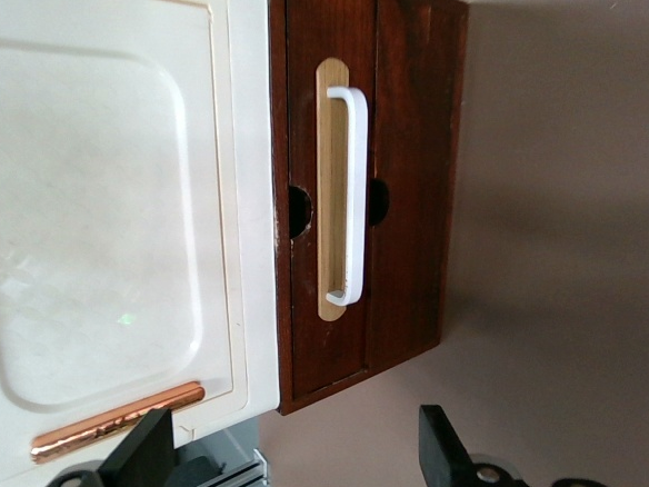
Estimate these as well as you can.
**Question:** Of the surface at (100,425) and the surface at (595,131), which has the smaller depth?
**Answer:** the surface at (100,425)

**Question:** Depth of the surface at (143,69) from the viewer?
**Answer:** approx. 24.7 cm

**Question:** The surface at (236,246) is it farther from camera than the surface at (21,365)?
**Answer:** yes

